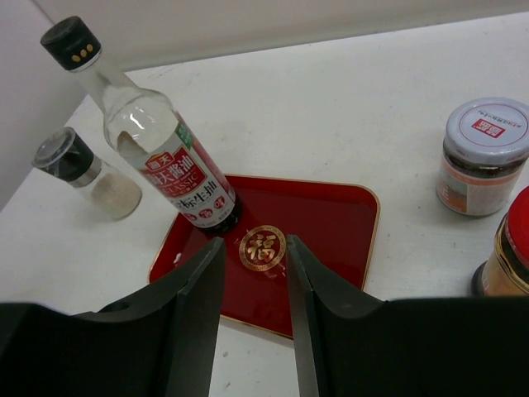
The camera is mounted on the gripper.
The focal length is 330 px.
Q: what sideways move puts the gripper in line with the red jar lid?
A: right by 134 mm
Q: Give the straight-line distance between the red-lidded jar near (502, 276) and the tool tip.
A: 157 mm
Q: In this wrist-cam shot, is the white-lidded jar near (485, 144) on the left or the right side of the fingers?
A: right
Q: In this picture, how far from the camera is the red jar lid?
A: 165 mm
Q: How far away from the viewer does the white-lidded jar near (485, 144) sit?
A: 241 mm
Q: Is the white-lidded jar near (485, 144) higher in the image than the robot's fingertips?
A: yes
